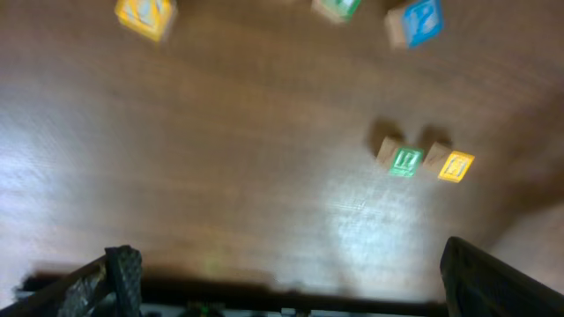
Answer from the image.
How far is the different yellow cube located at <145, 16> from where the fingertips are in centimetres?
Around 20.3 cm, I'd say.

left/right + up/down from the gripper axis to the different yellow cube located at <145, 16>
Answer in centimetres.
You'd move 9.9 cm left and 7.5 cm up.

